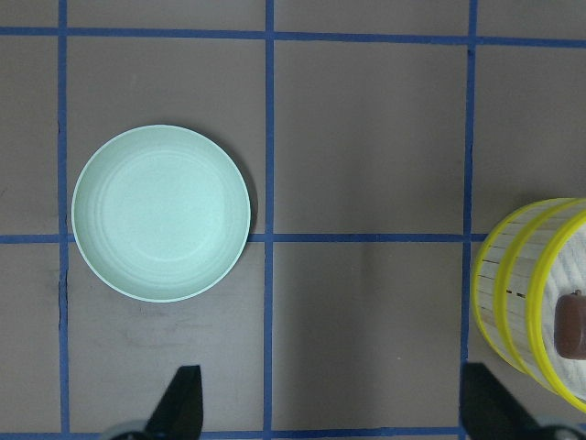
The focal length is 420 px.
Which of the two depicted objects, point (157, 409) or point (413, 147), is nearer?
point (157, 409)

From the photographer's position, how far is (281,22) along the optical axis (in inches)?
20.02

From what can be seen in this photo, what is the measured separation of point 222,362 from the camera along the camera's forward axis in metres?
0.52

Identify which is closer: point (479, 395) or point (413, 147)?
point (479, 395)

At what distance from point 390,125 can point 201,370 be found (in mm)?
376

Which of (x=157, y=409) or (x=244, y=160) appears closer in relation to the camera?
(x=157, y=409)

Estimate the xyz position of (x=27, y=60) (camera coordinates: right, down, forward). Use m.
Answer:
(-0.318, -0.187, 0.497)

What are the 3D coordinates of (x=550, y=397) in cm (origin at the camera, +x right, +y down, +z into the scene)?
(32.1, 22.5, 53.3)

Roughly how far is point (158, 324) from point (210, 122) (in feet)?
0.82

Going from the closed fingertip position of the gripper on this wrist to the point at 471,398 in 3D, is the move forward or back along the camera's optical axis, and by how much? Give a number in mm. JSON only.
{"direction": "back", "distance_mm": 21}

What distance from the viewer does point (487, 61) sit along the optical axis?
1.705ft

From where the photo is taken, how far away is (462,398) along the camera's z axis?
14.6 centimetres

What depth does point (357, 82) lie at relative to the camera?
0.51 meters

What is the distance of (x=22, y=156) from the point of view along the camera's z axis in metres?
0.50

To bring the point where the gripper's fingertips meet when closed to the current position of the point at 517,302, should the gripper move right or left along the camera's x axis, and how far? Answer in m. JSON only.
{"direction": "right", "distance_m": 0.211}

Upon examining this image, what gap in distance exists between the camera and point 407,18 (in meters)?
0.52

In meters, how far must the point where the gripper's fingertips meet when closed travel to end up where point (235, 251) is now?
0.34

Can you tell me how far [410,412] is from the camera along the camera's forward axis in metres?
0.53

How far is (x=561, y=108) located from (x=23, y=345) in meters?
0.72

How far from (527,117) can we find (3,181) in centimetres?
63.9

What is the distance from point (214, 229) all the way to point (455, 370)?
1.131 ft

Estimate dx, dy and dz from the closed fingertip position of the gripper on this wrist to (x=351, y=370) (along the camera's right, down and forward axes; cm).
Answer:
(5.5, 12.8, 36.1)

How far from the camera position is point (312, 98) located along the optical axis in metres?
0.51

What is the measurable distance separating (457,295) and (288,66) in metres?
0.35

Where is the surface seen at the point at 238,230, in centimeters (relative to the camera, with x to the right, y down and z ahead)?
(-6.8, 1.3, 49.4)
